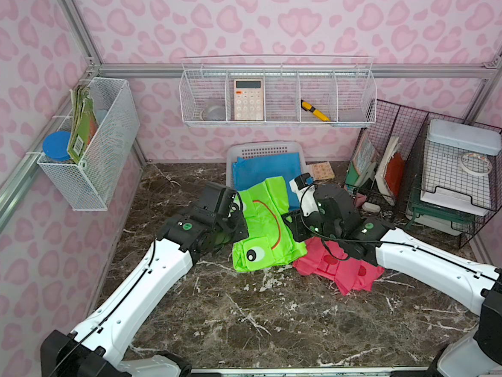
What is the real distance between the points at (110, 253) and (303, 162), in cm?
70.1
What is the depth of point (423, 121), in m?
1.055
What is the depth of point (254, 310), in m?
0.874
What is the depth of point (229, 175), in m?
1.053
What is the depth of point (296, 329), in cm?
84.2
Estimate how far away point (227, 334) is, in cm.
83.6
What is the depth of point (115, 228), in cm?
109.4
